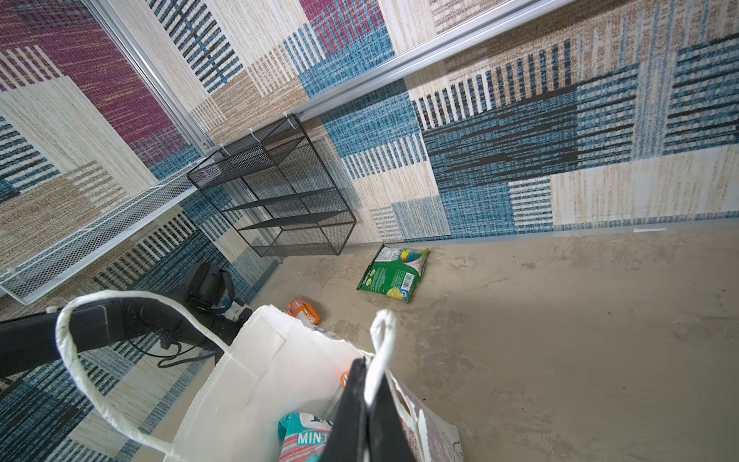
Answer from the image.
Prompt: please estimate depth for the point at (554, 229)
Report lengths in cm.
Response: approx. 54.7 cm

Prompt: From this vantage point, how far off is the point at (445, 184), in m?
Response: approx. 0.588 m

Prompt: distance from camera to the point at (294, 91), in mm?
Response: approx. 580 mm

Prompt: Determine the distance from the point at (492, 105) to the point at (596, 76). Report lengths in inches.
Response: approx. 5.5 in

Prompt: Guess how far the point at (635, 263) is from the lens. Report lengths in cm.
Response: approx. 41.0 cm

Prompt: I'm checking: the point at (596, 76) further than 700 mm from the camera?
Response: no

